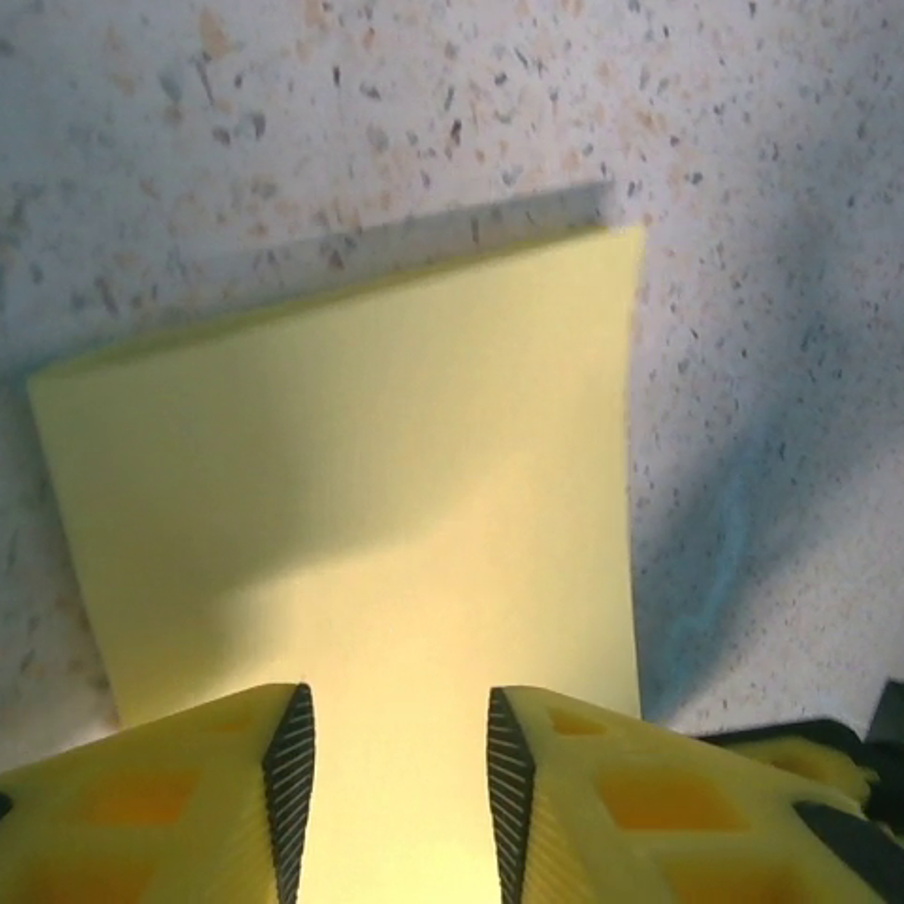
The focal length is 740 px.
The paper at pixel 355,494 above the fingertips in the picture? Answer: Yes.
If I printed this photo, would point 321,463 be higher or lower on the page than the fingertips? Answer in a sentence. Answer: Point 321,463 is higher in the photo.
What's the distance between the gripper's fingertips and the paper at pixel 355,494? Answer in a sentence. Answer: Measured at the fingertips, my distance to the paper at pixel 355,494 is 1.2 inches.
